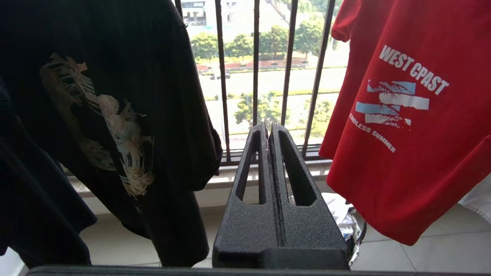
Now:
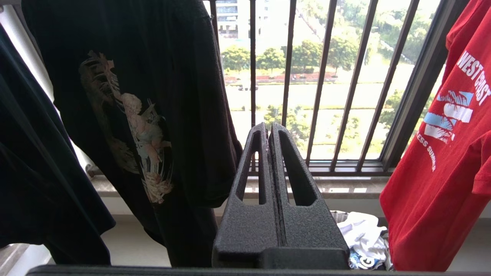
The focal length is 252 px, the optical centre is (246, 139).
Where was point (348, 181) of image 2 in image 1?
[318, 164]
